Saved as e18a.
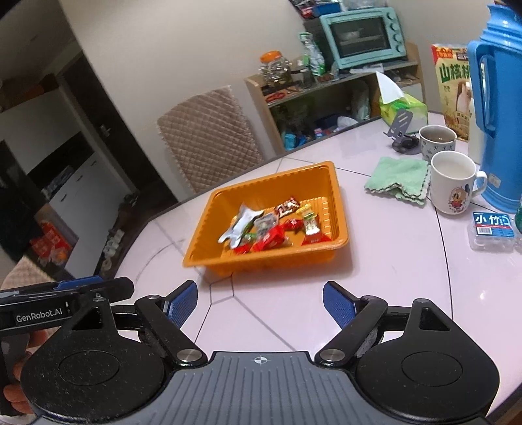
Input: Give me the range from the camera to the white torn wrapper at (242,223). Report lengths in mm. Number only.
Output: 500
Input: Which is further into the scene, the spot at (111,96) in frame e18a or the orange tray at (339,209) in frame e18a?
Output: spot at (111,96) in frame e18a
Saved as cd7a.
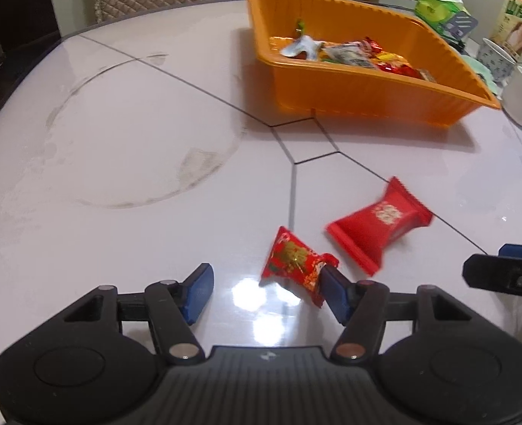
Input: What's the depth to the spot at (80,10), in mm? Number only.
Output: 804
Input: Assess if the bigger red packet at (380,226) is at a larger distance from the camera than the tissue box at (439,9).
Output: No.
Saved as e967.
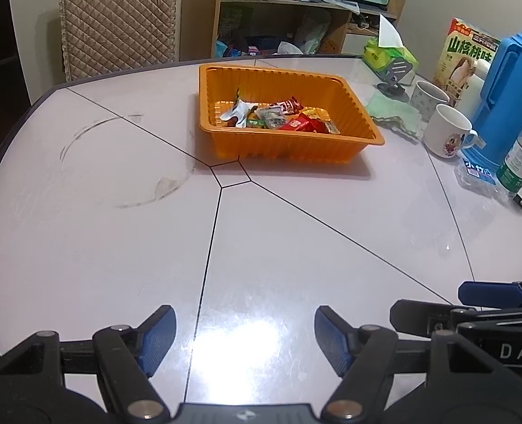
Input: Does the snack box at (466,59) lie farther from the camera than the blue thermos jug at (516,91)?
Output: Yes.
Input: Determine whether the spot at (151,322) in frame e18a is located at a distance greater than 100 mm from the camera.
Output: No.
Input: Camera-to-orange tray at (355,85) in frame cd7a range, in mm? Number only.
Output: 215
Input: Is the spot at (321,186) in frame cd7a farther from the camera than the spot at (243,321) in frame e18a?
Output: No.
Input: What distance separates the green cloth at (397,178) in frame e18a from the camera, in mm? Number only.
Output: 408
